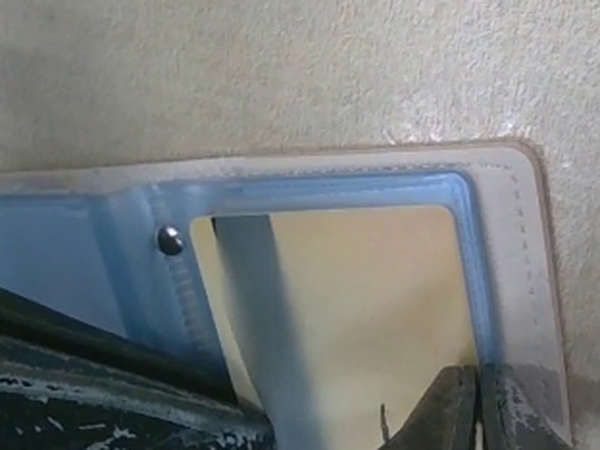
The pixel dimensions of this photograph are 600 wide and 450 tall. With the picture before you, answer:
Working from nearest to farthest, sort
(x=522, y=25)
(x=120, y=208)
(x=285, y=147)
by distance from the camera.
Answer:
(x=522, y=25) → (x=285, y=147) → (x=120, y=208)

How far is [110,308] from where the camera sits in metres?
0.192

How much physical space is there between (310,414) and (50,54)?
89mm

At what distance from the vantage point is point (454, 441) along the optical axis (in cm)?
10.1

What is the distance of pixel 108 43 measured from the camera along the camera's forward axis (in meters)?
0.174

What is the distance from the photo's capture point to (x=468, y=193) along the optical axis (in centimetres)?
14.0

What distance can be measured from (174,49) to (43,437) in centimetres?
7.2

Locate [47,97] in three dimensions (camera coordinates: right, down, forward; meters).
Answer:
(-0.051, -0.026, 0.189)

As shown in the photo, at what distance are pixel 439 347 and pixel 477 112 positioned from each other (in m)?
0.044

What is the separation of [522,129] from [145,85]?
0.253ft

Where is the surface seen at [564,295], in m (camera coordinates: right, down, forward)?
(0.046, 0.012, 0.139)

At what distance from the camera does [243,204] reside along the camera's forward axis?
16.5 centimetres

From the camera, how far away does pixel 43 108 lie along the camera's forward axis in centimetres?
19.1

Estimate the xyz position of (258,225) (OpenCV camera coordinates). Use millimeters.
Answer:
(-7, 0, 164)

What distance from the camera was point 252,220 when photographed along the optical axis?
164 mm

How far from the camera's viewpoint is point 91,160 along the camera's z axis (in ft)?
0.618

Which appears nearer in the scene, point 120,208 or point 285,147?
point 285,147

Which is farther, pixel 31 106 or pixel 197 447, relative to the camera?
pixel 31 106

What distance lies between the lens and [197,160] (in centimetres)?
17.2

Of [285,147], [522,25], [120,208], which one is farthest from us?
[120,208]

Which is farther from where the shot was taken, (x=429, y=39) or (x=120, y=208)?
(x=120, y=208)

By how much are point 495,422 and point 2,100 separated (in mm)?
134

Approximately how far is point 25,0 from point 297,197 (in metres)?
0.070
